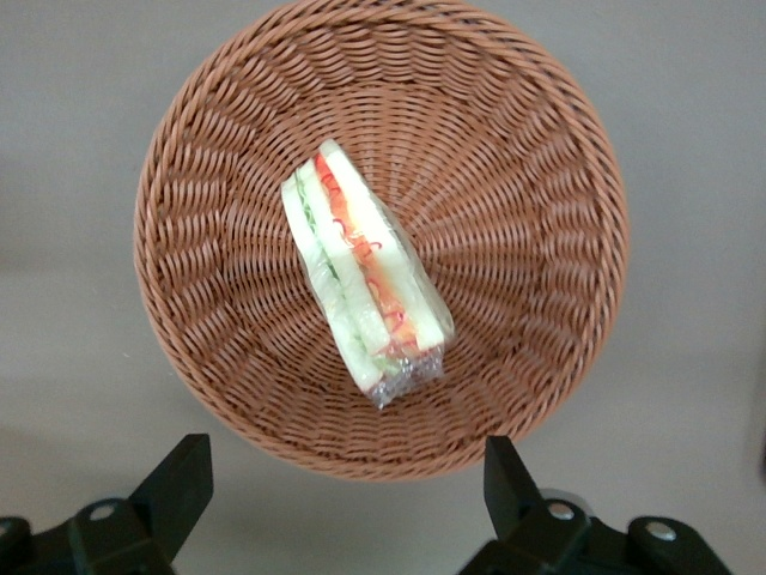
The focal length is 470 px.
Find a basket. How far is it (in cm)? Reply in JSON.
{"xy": [539, 157], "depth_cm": 28.6}
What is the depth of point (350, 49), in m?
0.27
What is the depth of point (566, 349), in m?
0.29
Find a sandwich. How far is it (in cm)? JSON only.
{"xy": [360, 276], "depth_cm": 22.9}
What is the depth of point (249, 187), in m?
0.31
